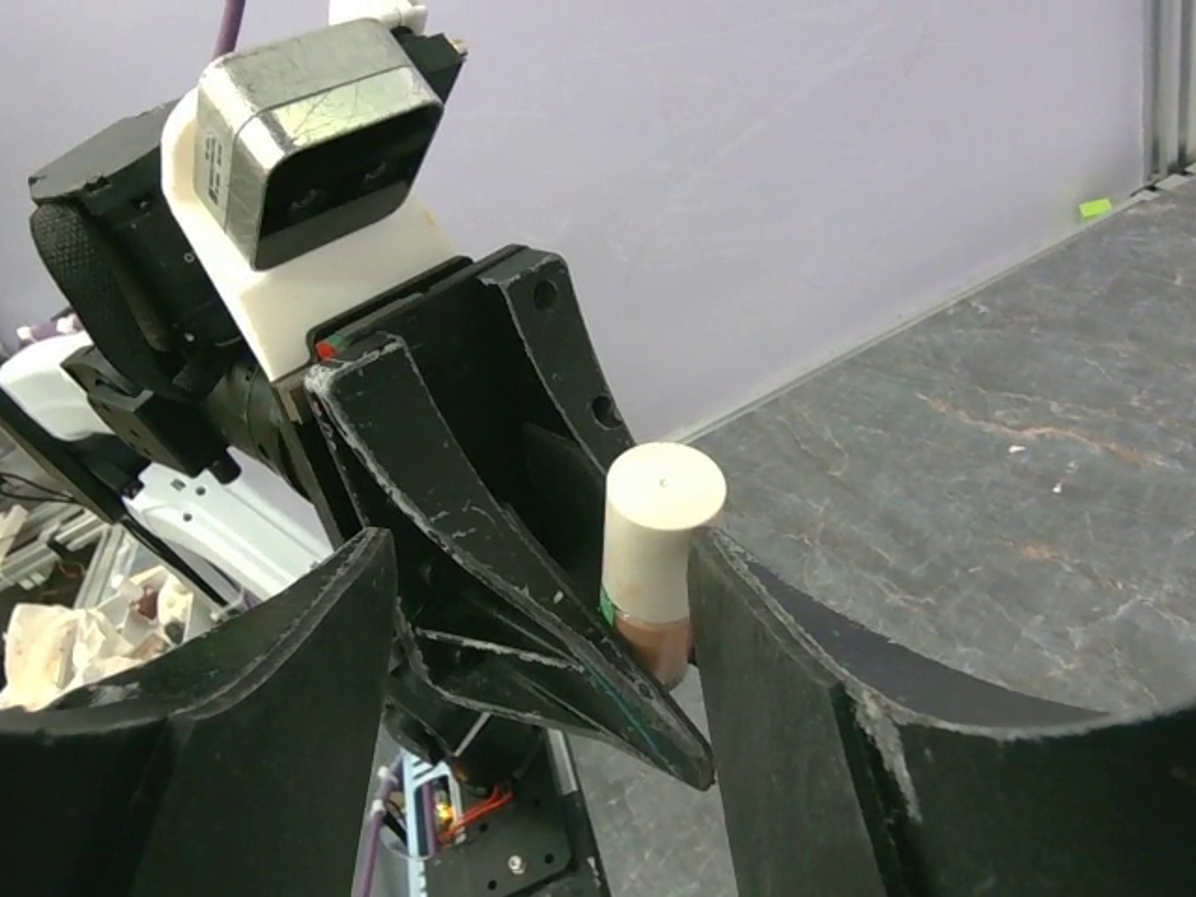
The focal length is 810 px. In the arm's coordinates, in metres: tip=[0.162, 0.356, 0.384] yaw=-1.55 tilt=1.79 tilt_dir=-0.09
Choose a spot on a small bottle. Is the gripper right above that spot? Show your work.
Small bottle: at (662, 481)
Where the gripper would land: (635, 689)
Error right in the picture ≈ 0.022 m
Error up in the picture ≈ 0.013 m
Picture right, in the arm's axes = (cos(yaw), sin(yaw)) = (cos(-1.55), sin(-1.55)) = (0.021, -1.000)
Picture up, in the arm's axes = (-sin(yaw), cos(yaw)) = (1.000, 0.021)
Move = error right × picture right + error up × picture up = 0.022 × (0.021, -1.000) + 0.013 × (1.000, 0.021) = (0.013, -0.022) m
New position = tip + move = (0.162, 0.356) + (0.013, -0.022) = (0.175, 0.334) m
Length of the move = √(0.013² + (-0.022)²) = 0.026 m
Lined up (within 0.02 m)? 0.026 ≥ 0.02, so no
